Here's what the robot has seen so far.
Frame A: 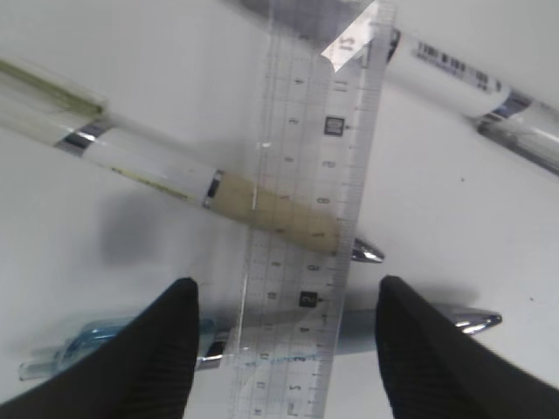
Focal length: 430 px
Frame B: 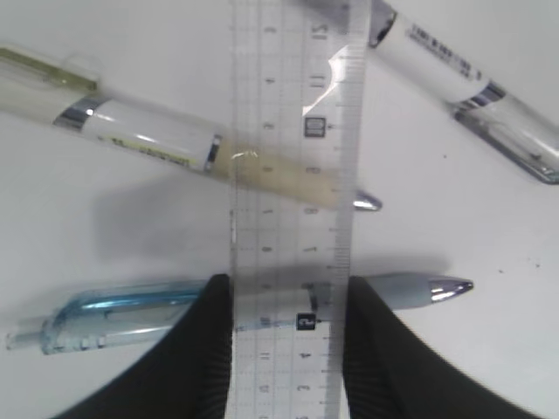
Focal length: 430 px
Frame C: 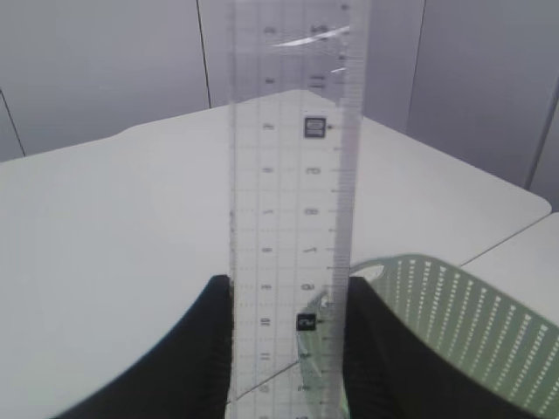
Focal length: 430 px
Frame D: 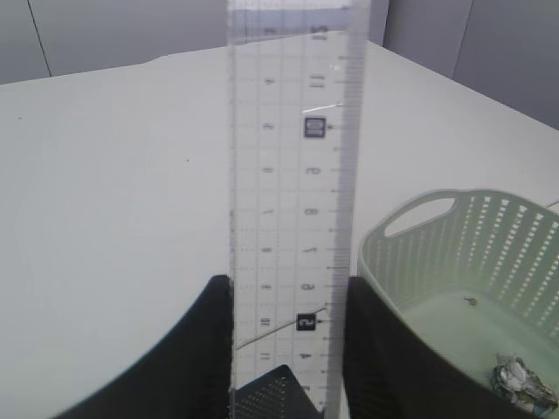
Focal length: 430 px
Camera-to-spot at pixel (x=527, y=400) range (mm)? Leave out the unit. 268
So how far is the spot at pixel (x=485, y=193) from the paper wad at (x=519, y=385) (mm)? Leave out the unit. 128
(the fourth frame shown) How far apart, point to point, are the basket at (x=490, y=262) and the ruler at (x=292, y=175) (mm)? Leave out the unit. 292
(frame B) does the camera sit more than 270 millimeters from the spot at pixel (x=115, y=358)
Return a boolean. false
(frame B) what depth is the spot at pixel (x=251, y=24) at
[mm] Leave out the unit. 106
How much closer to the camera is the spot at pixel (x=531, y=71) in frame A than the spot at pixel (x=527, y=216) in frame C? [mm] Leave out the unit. 438
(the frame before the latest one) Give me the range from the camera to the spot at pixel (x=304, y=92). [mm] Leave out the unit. 95
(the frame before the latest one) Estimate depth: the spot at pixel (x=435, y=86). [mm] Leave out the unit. 976
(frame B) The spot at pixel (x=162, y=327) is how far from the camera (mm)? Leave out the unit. 128
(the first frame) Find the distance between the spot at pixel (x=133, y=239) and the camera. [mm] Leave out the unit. 125
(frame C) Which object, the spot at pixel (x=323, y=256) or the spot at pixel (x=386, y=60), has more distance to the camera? spot at pixel (x=386, y=60)
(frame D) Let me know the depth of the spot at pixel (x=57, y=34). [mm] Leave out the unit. 909
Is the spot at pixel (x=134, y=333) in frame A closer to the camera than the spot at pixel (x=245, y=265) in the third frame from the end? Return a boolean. true
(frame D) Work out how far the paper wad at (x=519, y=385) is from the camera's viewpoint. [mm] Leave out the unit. 267
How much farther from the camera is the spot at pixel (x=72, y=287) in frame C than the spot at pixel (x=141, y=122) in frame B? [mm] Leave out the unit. 344
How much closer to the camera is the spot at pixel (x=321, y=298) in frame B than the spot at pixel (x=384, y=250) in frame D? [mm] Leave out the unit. 171
